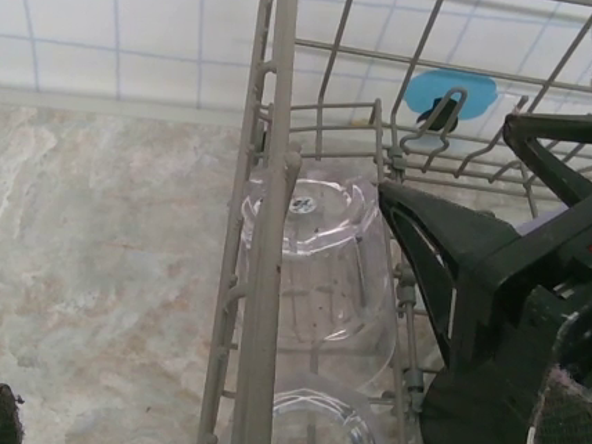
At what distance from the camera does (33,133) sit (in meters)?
0.44

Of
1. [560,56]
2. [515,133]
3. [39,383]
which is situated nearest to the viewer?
[515,133]

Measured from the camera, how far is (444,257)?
0.602 ft

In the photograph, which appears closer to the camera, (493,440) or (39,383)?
(493,440)

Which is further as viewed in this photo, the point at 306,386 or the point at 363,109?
the point at 363,109

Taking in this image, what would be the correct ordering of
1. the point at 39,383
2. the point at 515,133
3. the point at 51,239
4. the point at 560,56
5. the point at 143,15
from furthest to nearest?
the point at 560,56 → the point at 143,15 → the point at 51,239 → the point at 39,383 → the point at 515,133

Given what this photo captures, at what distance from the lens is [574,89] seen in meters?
0.50

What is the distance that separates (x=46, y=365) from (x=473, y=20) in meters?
0.42

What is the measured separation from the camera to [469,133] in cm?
54.9

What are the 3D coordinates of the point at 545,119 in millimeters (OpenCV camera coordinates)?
(107, -44, 236)

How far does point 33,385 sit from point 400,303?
0.796ft

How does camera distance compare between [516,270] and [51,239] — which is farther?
[51,239]

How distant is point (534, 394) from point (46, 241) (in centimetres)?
33.0

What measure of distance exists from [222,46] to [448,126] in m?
0.23

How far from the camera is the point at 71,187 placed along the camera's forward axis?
0.41 m

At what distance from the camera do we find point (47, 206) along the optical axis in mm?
399

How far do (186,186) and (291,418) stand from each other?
0.20m

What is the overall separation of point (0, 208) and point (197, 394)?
205 millimetres

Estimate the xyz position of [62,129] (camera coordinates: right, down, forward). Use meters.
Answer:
(-0.196, -0.078, 0.447)

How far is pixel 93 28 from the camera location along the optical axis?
17.69 inches

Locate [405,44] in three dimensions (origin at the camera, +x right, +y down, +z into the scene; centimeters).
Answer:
(9.4, -15.2, 47.1)

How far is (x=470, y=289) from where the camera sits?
0.17 metres

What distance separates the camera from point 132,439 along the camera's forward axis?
1.022 ft
